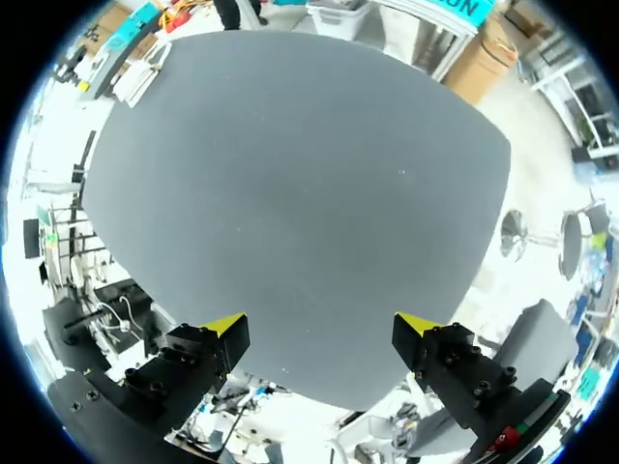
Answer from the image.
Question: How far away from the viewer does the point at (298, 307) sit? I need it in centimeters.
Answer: 31.5 centimeters

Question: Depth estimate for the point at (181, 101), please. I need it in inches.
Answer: 11.7 inches

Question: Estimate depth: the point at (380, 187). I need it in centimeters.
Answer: 29.1 centimeters

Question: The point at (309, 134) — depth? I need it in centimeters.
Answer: 29.1 centimeters

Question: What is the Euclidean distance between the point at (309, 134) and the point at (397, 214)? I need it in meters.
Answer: 0.184 meters

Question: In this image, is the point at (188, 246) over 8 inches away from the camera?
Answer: yes

